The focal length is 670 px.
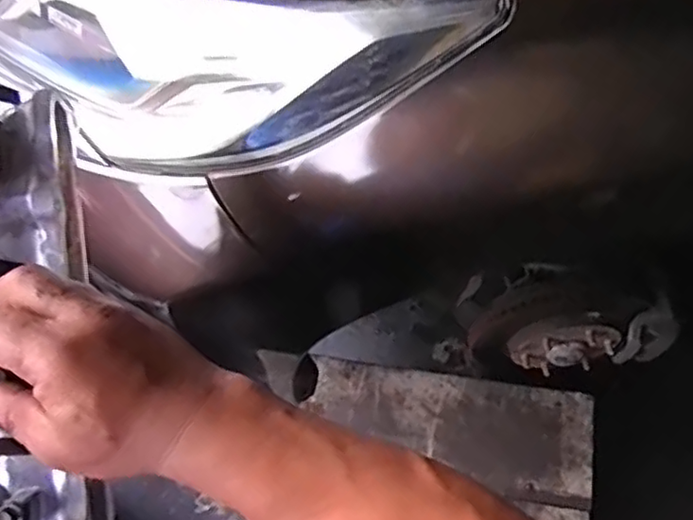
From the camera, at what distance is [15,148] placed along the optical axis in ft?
1.330

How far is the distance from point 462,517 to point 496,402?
34.26 inches

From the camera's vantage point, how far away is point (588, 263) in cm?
96.6

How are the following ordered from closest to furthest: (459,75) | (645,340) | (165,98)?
1. (459,75)
2. (165,98)
3. (645,340)

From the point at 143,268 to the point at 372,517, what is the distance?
52.0cm

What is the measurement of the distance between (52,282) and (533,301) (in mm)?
789

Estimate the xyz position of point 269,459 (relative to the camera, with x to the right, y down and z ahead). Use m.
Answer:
(-0.037, 0.098, 0.329)

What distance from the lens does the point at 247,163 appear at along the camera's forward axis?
21.27 inches

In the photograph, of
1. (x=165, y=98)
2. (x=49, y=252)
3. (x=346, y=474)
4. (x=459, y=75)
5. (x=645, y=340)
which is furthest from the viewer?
(x=645, y=340)

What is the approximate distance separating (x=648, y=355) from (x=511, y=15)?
0.842 meters

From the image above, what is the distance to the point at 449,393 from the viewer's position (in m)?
1.161

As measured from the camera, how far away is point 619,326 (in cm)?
105.3

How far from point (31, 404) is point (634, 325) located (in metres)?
0.920

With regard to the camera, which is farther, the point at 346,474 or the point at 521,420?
the point at 521,420

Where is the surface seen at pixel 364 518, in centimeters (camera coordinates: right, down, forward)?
(0.9, 12.3, 31.4)

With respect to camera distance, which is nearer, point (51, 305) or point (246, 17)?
point (51, 305)

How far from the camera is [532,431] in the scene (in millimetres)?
1108

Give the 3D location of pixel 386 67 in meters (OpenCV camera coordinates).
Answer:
(0.029, -0.136, 0.475)

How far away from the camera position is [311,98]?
50.2 cm

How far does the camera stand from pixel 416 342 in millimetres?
1566

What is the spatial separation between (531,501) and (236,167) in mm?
790

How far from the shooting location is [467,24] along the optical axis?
0.452 meters

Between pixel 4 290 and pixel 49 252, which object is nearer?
pixel 4 290
